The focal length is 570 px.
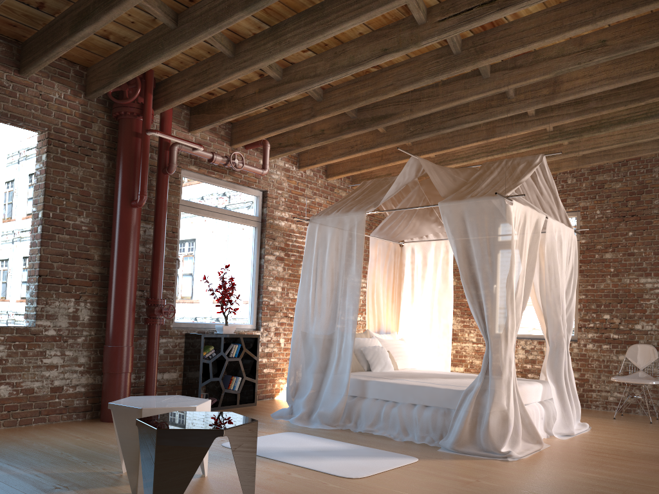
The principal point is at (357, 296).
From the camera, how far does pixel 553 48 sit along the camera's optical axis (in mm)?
5047

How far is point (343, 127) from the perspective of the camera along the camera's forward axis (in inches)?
256

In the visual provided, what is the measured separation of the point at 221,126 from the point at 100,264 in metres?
2.25

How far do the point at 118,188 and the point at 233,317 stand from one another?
84.4 inches

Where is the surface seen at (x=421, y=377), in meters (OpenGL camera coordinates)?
(0.64, -0.82, -5.71)

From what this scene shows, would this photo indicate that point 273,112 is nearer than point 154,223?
No

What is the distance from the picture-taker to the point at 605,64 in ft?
17.5

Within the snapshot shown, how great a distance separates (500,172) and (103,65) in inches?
151

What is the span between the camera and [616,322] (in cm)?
737

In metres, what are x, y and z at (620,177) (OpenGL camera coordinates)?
(3.45, 1.55, -7.46)

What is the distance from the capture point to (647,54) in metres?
5.12

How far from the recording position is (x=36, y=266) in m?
5.15

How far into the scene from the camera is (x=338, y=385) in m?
5.51

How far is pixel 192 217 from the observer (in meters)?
6.52

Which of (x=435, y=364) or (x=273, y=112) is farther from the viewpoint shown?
(x=435, y=364)

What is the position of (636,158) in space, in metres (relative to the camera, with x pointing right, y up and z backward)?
(3.60, 1.78, -7.36)

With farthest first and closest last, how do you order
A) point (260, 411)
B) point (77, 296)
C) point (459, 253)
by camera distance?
point (260, 411) > point (77, 296) > point (459, 253)

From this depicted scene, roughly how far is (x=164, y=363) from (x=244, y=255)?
67.5 inches

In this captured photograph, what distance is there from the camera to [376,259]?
6.98m

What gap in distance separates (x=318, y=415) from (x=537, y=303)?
8.80 ft

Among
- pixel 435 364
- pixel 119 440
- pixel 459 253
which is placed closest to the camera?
pixel 119 440

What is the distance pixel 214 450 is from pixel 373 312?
121 inches
